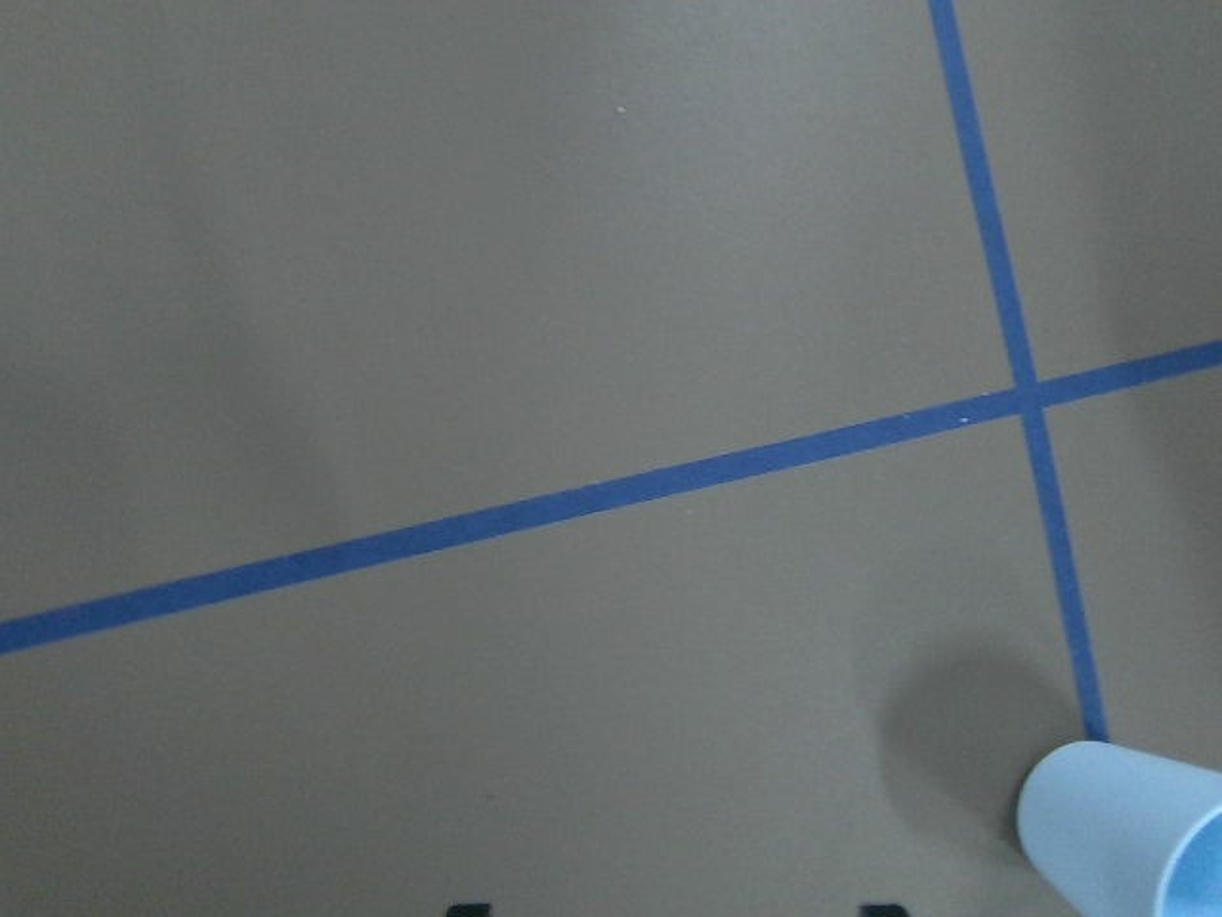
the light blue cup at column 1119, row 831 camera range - 28cm
